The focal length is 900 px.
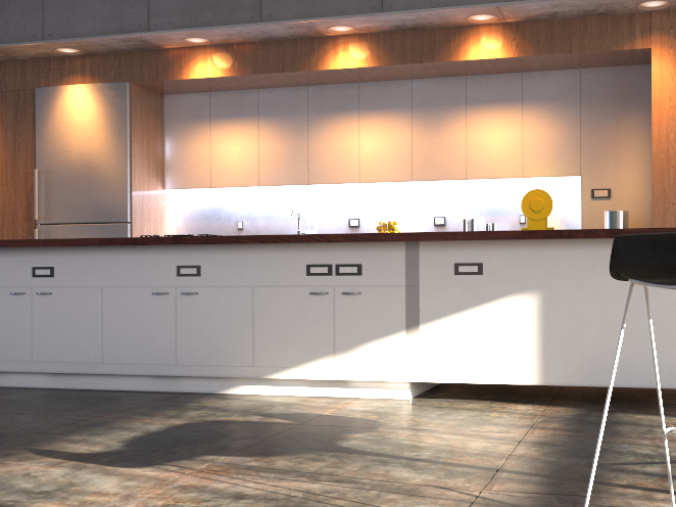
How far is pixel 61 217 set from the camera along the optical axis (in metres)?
8.38

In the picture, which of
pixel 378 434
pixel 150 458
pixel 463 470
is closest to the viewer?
pixel 463 470

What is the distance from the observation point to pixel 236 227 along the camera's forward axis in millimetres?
8741

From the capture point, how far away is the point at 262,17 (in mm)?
7290

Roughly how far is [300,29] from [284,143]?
4.06 ft

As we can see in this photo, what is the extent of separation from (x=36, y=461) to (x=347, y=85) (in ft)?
17.1

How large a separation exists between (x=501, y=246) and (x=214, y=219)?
4.36 m

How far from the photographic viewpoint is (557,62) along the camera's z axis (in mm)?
7275

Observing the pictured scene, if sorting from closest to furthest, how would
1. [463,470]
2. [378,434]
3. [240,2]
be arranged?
[463,470]
[378,434]
[240,2]

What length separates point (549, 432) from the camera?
4.03 meters

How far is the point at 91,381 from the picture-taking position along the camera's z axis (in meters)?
5.92

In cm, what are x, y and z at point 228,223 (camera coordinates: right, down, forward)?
(-104, -29, 877)

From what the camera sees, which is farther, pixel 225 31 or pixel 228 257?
pixel 225 31

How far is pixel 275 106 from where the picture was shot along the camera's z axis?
8.37m

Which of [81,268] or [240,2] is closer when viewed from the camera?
[81,268]

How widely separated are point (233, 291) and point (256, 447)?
71.8 inches

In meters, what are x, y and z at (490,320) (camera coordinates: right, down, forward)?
(0.86, 0.37, 5.01)

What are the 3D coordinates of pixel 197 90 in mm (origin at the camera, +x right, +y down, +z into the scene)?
(-1290, -1503, 8539)

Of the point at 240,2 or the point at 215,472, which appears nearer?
the point at 215,472

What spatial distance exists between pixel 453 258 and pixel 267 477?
2.19 m

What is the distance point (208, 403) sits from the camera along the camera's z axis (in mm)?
5196

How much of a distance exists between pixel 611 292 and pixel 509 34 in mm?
3039

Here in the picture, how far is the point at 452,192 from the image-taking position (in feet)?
26.4
